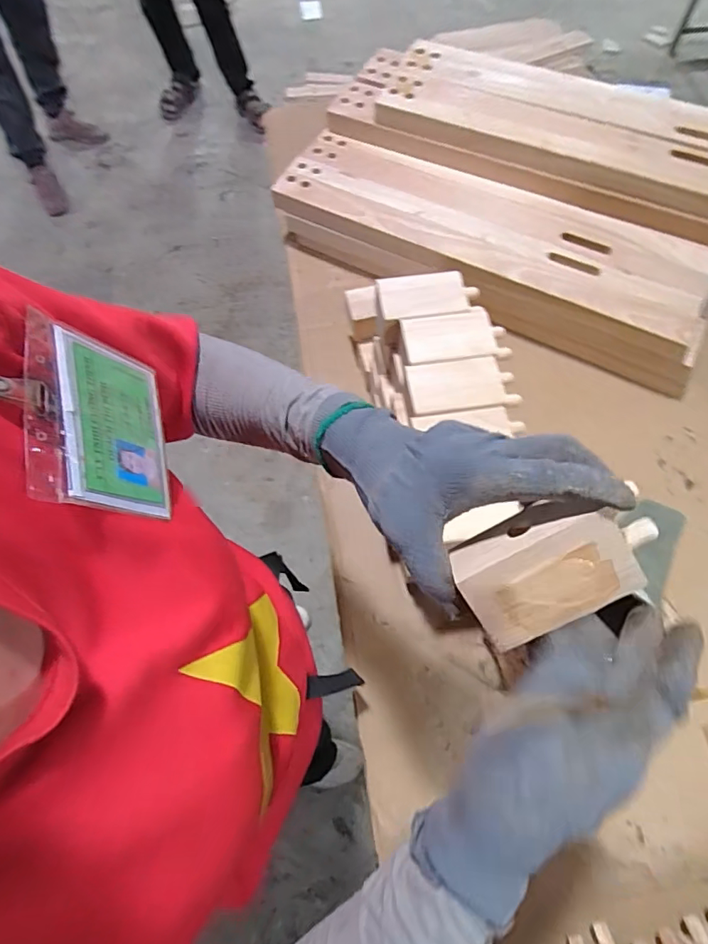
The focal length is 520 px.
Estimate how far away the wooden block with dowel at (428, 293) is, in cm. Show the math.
Edges: (376, 301), (469, 290)
Real size ~ 9.0 cm
Apparent size = sqrt((469 - 376)**2 + (301 - 290)**2) = 94 px
Depth = focal length * real size / apparent size = 520 * 9.0 / 94 = 49.8 cm
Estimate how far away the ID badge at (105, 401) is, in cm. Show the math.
Edges: (35, 309), (35, 499)
Real size ~ 9.9 cm
Apparent size = 499 - 309 = 190 px
Depth = focal length * real size / apparent size = 520 * 9.9 / 190 = 27.1 cm
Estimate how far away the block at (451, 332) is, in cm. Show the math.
Edges: (401, 340), (501, 330)
Real size ~ 9.4 cm
Apparent size = sqrt((501 - 401)**2 + (340 - 330)**2) = 100 px
Depth = focal length * real size / apparent size = 520 * 9.4 / 100 = 48.9 cm
